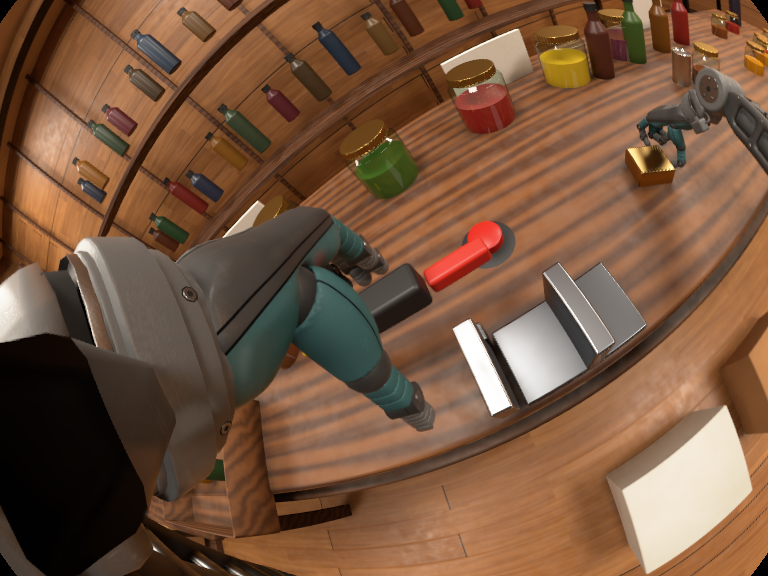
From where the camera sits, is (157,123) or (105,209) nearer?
(157,123)

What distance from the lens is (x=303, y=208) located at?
123mm

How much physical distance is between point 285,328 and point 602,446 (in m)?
1.274

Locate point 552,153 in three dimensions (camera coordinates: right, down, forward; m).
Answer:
(0.382, -0.305, 0.508)

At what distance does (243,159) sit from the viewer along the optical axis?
4.527ft

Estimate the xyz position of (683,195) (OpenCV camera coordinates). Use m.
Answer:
(0.574, -0.177, 0.295)

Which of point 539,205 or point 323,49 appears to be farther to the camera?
point 323,49

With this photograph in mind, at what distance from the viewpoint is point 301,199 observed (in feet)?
7.491

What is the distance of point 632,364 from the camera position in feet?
1.095

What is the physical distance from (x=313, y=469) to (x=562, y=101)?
3.630 ft

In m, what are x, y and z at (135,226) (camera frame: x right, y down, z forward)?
(-2.393, -0.592, 1.916)

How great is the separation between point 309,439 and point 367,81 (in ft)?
5.481

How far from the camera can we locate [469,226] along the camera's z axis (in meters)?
0.551

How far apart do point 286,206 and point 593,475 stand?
4.765 ft

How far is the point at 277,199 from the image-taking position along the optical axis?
73.8 cm

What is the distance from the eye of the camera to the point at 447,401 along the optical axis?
1.381ft

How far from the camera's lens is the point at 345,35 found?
139.8cm

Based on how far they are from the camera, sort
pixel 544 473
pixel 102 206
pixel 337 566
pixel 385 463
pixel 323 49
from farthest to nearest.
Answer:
pixel 102 206 > pixel 323 49 > pixel 337 566 > pixel 544 473 > pixel 385 463

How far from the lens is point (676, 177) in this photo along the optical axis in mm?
311

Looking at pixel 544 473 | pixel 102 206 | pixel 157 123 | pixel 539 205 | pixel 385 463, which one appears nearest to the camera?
pixel 385 463

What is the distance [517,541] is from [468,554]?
0.224 m

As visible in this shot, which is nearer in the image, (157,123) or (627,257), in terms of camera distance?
(627,257)

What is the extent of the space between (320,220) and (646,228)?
21.24 inches
